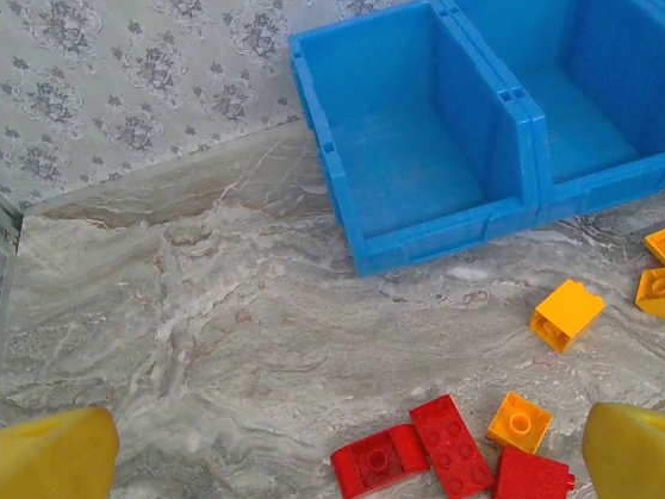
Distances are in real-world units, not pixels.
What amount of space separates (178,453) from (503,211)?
0.314 m

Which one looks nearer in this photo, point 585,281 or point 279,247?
point 585,281

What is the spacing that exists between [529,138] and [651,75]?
0.541ft

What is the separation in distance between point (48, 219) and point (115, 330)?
0.197 m

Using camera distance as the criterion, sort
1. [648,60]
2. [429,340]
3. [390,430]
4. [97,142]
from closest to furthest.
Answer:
[390,430] < [429,340] < [648,60] < [97,142]

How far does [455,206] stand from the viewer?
44.0 cm

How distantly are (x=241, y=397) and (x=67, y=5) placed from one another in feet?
1.269

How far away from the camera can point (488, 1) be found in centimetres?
46.2

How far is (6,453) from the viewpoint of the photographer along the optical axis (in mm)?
72

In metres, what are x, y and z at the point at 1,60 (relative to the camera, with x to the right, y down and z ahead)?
(-0.317, -0.182, 0.453)

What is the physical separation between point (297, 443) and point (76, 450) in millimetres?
286

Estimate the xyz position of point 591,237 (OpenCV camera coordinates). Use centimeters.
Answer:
(22.5, -1.0, 40.0)

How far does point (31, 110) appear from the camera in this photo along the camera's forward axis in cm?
49.6

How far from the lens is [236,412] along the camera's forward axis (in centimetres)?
36.7

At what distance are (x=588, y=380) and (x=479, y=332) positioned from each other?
0.083 meters

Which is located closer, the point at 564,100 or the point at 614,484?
the point at 614,484

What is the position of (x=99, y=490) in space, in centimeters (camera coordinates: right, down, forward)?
(-4.4, 4.6, 8.8)

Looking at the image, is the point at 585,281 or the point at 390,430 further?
the point at 585,281

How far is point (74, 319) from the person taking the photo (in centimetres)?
44.9

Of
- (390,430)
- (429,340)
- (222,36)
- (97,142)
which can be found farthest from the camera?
(97,142)

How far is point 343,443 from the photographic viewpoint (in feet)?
1.111

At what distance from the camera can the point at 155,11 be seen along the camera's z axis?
454mm

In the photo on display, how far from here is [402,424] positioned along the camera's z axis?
321 mm
